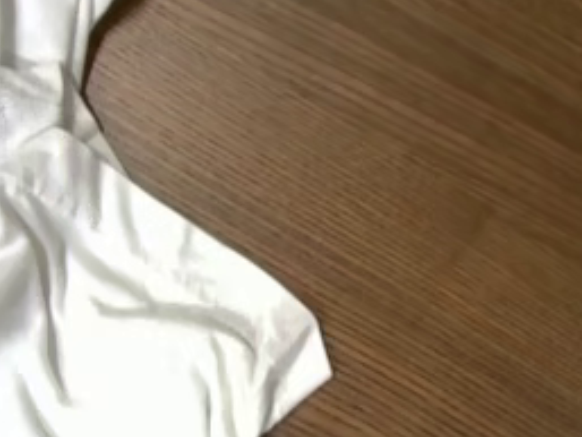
Query: The surface at [540, 213]: less than 11 cm from camera?
Result: Nope
Query: depth of the surface at [288, 216]
Result: Around 25.1 cm
Query: How far does the surface at [311, 379] lie from the point of view of this shot?
Result: Around 24.2 cm
Query: Depth to the surface at [401, 295], please.
Result: Around 24.8 cm
Query: what is distance of the surface at [315, 114] to the camera
Result: Around 25.4 cm
Query: How far into the scene is the surface at [390, 209], counting from the camera?
Result: Around 25.1 cm
